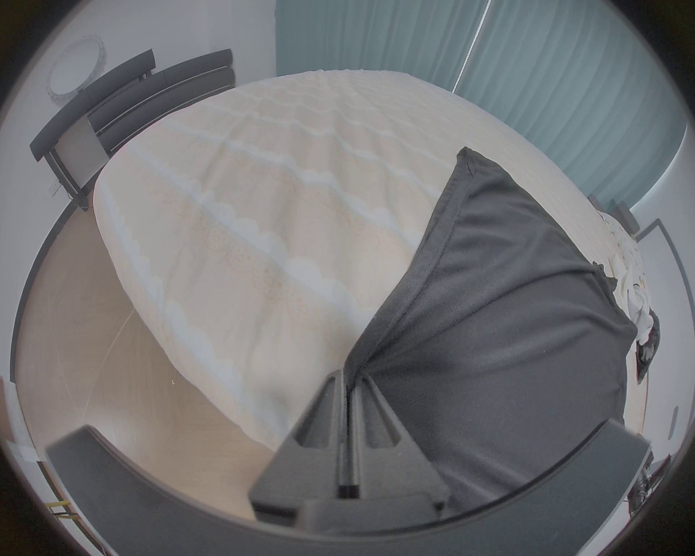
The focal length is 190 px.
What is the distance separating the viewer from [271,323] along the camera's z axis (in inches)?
3.98

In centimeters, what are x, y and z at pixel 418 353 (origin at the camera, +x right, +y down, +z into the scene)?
(4.3, 4.5, 10.3)

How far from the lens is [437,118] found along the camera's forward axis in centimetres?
30.7

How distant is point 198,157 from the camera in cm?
15.5

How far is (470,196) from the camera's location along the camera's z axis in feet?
0.57

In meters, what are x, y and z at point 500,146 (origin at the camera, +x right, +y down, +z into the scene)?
(0.391, -0.335, 0.331)

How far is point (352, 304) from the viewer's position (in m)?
0.11

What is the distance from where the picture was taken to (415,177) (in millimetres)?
181

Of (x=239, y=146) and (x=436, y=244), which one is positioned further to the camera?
(x=239, y=146)

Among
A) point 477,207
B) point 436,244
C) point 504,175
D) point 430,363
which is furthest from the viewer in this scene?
point 504,175

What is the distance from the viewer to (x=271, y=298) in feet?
0.35

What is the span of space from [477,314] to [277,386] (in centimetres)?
13.8

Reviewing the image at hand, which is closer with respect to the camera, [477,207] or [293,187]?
[293,187]

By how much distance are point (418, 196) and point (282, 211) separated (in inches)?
4.98

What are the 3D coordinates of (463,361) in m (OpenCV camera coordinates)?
(0.075, 0.054, 0.103)

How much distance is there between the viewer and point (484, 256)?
0.14 metres

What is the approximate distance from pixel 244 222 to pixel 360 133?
194 mm

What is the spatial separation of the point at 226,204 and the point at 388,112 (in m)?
0.33

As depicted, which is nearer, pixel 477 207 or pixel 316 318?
pixel 316 318

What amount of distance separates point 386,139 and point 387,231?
0.17 metres

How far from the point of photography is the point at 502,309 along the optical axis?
11.8 cm

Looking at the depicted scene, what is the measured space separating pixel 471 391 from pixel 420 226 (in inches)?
5.19

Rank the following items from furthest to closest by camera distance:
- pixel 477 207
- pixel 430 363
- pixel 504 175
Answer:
pixel 504 175 → pixel 477 207 → pixel 430 363
